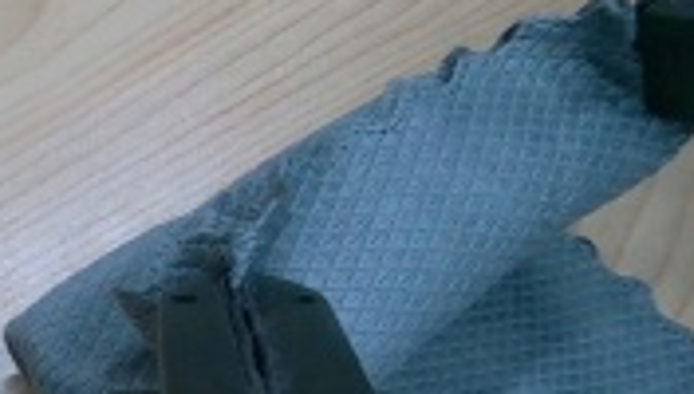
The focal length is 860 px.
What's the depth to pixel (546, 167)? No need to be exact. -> About 6 inches
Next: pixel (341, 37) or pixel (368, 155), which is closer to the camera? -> Pixel (368, 155)
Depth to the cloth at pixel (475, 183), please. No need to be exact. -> About 5 inches
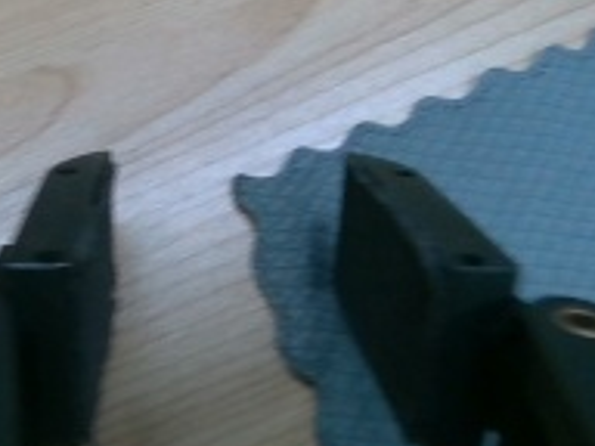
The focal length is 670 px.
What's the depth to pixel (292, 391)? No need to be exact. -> About 4 inches
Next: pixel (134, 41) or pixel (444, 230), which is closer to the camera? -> Pixel (444, 230)
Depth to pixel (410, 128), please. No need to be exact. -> About 5 inches
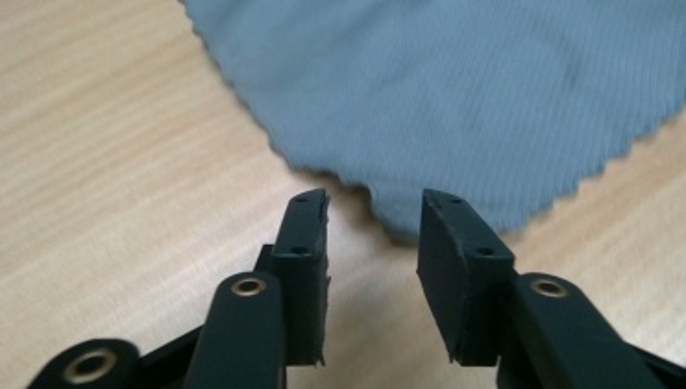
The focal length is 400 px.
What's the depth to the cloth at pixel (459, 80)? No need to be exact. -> About 6 inches
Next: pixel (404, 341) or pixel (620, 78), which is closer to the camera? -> Pixel (404, 341)
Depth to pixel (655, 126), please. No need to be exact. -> About 6 inches
